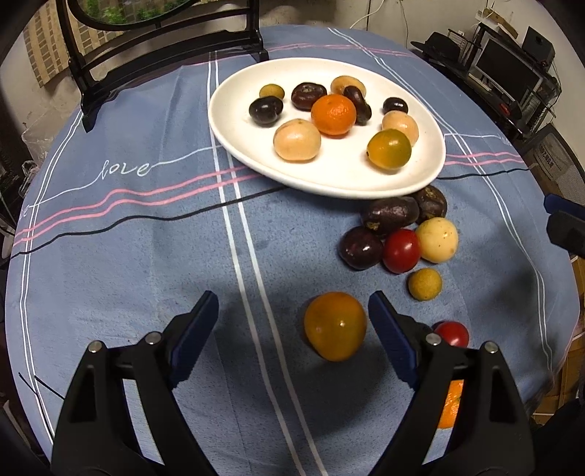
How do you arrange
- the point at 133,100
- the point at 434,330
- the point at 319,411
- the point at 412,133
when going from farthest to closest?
the point at 133,100, the point at 412,133, the point at 434,330, the point at 319,411

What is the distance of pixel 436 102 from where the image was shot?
27.3cm

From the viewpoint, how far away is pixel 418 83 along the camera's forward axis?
297 millimetres

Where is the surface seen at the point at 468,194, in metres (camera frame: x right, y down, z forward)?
(0.200, -0.042, 0.194)

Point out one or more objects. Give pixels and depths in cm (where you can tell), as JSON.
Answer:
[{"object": "small tan fruit", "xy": [424, 284], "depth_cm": 13.8}, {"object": "mandarin", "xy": [333, 114], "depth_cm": 18.7}, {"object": "worktop", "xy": [146, 264], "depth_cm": 14.8}, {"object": "pale yellow fruit", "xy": [437, 240], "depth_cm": 14.1}, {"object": "white plate", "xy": [256, 154]}, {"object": "greenish-yellow fruit", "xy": [389, 149], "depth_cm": 17.0}]

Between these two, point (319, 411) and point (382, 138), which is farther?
point (382, 138)

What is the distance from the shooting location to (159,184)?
18.5cm

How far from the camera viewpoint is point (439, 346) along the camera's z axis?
2.51 inches

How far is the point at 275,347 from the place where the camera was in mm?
132

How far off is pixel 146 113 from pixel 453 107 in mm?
495

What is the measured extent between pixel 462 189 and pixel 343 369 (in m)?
0.22

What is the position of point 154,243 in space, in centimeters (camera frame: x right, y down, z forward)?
(-11.1, 0.9, 15.6)

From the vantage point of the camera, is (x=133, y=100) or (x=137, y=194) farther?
(x=133, y=100)

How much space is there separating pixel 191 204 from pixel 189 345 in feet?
0.43

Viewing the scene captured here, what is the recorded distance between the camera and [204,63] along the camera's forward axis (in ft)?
1.05

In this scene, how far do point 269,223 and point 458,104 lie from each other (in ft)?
1.38

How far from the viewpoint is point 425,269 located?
14.4 centimetres

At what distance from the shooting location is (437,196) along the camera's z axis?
172 mm
